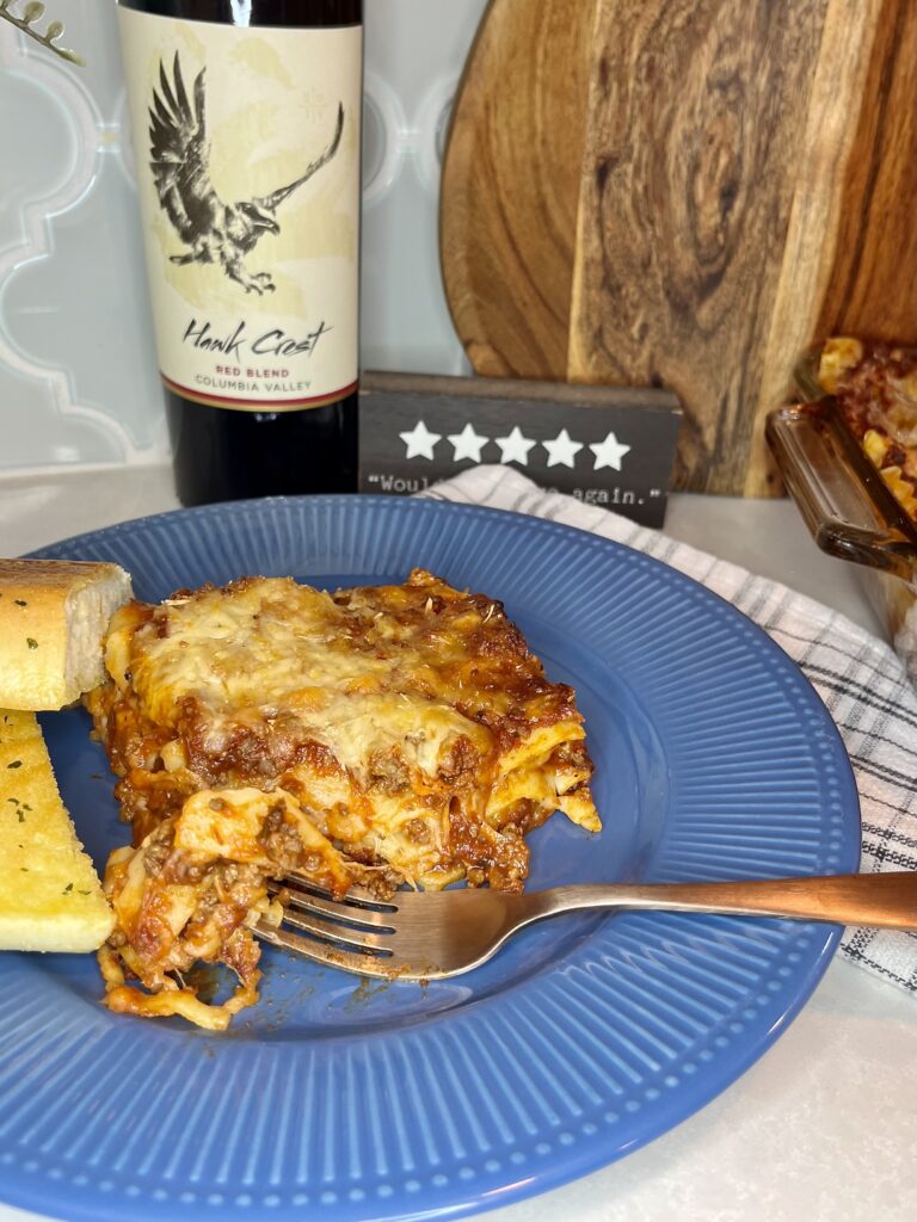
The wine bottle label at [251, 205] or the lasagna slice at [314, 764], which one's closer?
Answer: The lasagna slice.
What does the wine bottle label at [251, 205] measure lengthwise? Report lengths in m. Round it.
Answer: 0.11 metres.
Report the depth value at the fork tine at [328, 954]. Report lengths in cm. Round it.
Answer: 44 centimetres.
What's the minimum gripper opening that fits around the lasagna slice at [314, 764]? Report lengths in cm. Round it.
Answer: 9 centimetres.
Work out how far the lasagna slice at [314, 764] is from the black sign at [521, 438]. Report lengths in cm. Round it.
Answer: 21 centimetres.
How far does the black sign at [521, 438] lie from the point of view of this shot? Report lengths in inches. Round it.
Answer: 25 inches.
